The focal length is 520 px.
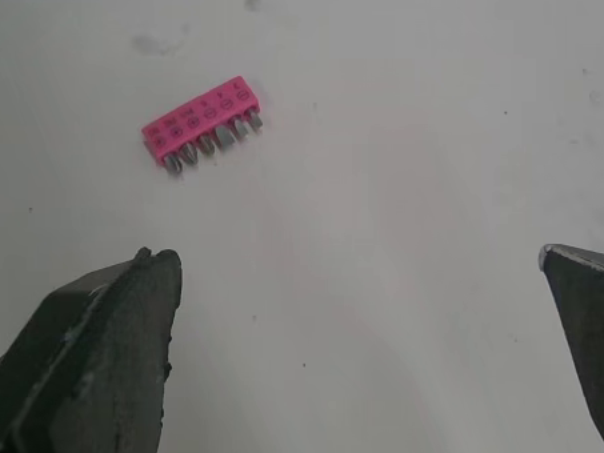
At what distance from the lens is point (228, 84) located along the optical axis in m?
0.21

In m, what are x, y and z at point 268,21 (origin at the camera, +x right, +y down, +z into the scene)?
(-0.015, -0.093, 0.235)

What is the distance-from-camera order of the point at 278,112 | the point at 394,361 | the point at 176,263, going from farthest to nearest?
the point at 278,112, the point at 394,361, the point at 176,263

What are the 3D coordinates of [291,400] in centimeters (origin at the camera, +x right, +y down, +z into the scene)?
(-0.3, 5.5, 16.9)

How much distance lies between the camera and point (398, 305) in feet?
0.60

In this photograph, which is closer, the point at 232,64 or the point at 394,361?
the point at 394,361

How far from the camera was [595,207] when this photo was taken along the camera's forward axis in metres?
0.20

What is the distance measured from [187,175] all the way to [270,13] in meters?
0.09

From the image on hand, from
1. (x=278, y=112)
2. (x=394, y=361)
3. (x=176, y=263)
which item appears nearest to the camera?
(x=176, y=263)

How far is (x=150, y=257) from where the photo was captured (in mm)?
90

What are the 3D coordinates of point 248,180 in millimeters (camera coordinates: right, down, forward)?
(-21, -18, 208)

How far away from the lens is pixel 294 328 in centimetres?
18.2

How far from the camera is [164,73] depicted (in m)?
0.23

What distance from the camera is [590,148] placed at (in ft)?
0.69

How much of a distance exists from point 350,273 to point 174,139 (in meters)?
0.08

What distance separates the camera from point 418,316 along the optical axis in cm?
17.9

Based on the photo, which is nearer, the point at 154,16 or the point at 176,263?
the point at 176,263

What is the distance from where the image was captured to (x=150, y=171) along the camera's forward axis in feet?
0.69

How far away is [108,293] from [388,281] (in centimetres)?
12.8

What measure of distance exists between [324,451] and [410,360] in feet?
0.13

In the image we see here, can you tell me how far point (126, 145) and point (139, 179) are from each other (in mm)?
17

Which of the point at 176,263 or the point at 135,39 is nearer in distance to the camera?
the point at 176,263

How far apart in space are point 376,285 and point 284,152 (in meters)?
0.07
